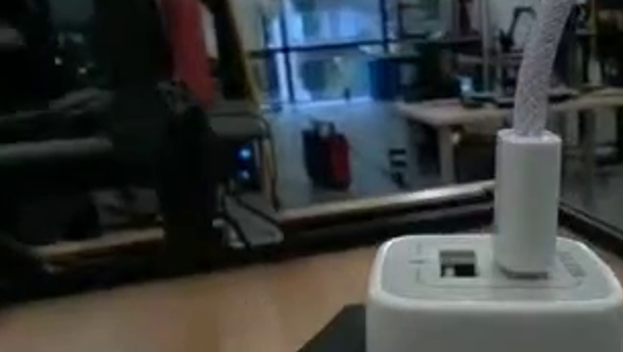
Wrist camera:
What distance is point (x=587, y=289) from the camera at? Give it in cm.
7.6
